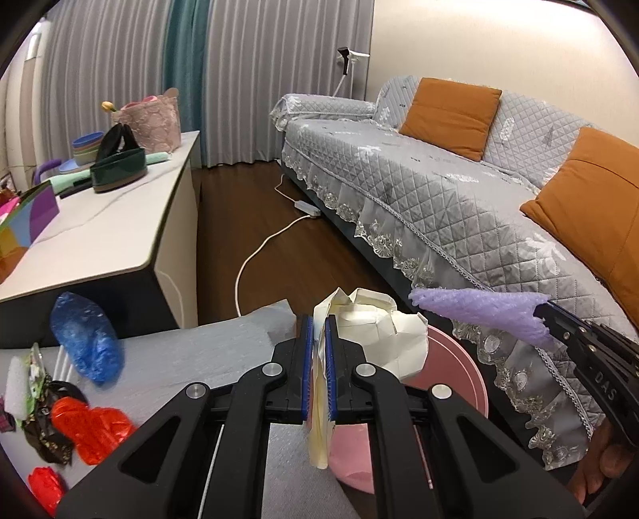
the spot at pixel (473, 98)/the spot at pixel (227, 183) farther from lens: The spot at pixel (227, 183)
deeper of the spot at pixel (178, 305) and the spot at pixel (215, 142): The spot at pixel (215, 142)
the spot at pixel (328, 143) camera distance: 35.3 inches
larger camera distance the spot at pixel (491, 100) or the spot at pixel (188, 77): The spot at pixel (188, 77)
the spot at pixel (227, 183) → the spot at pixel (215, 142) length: 21.2 inches
